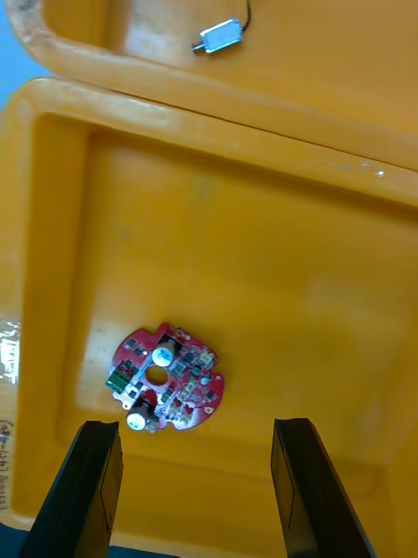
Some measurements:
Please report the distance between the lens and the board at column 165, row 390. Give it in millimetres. Approximately 272 mm.
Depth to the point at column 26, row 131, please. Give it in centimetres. Approximately 15.5 cm.
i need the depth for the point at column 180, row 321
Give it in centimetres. Approximately 26.0 cm.
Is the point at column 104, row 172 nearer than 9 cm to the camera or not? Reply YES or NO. NO.
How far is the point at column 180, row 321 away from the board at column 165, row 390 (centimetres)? Approximately 5.9 cm.
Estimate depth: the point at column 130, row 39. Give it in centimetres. Approximately 19.7 cm.
